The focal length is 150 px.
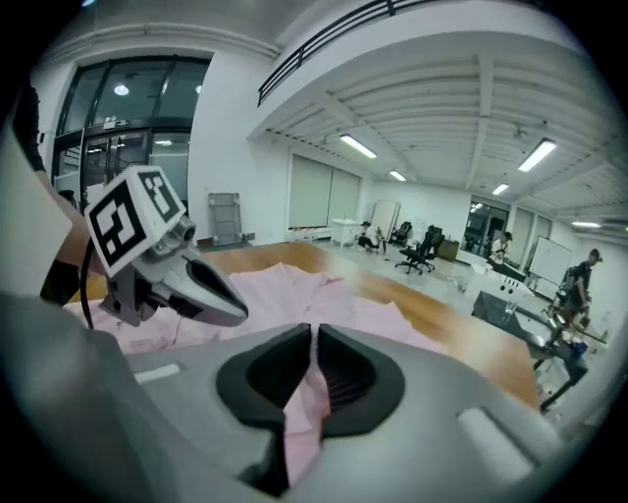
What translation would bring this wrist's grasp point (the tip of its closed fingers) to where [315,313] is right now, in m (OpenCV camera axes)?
(0.007, 0.074, 0.180)

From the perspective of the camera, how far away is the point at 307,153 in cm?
375.3

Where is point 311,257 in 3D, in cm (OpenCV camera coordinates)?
(-1.6, 2.7, 60.3)

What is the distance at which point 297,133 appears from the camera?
2.900 metres

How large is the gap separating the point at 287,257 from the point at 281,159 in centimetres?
369.2

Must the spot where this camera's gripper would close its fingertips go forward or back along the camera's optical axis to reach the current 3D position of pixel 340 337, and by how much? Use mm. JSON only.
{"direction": "back", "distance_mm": 24}

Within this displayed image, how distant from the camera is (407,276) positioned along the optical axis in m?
2.908

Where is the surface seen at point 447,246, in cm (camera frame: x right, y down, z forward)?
(452.8, -18.0, 404.7)

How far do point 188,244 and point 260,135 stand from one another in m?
3.899

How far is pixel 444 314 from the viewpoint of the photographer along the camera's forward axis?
0.957ft

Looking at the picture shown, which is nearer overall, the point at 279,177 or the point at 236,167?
the point at 236,167

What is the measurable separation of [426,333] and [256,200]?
3.702 m

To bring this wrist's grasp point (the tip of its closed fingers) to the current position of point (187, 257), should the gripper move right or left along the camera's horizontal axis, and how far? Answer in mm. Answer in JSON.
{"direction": "left", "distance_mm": 140}

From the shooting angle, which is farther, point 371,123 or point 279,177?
point 279,177

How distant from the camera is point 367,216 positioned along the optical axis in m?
6.398

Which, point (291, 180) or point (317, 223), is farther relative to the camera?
point (317, 223)

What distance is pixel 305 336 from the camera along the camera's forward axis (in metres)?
0.091

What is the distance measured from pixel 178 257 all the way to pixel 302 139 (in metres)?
4.321

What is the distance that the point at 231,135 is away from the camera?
2.387 meters

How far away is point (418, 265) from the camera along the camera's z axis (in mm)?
3530

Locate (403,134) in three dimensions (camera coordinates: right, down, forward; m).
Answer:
(1.715, -2.276, 2.160)

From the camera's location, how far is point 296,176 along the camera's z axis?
390.2 cm

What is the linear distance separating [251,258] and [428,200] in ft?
21.011

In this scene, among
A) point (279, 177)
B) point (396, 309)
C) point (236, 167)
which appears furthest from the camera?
point (279, 177)

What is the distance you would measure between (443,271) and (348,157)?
4500mm

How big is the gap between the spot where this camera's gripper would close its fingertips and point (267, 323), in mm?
173

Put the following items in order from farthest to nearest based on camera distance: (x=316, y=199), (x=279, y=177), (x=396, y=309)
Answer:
(x=316, y=199) → (x=279, y=177) → (x=396, y=309)
